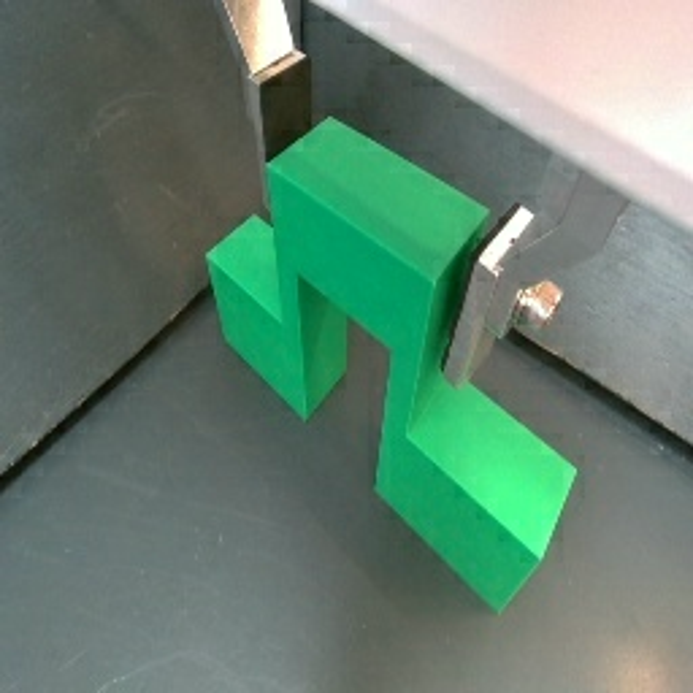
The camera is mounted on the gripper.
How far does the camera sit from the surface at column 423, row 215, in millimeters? about 119 mm
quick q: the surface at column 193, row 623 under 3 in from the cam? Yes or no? no
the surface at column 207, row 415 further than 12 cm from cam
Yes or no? yes
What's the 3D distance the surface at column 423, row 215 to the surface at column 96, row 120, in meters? about 0.17 m
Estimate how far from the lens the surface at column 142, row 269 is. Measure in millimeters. about 214 mm
